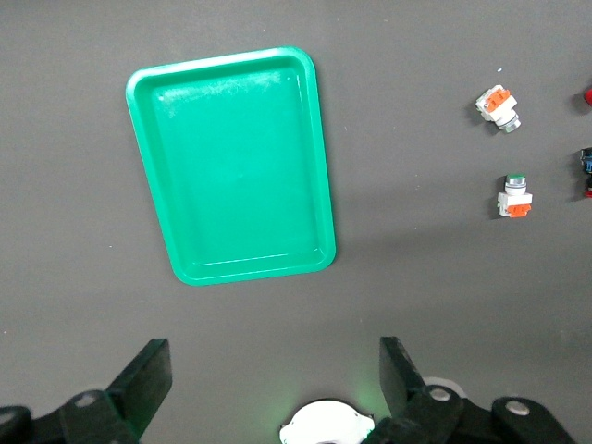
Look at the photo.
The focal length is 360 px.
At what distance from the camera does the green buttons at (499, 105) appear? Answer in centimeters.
The depth is 49.5 cm.
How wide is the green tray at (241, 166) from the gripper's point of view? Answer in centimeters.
Looks like 26.9 cm.
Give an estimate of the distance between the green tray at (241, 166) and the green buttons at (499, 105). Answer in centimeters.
37.9 cm
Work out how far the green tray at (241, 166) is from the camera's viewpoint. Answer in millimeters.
It's roughly 554 mm from the lens.
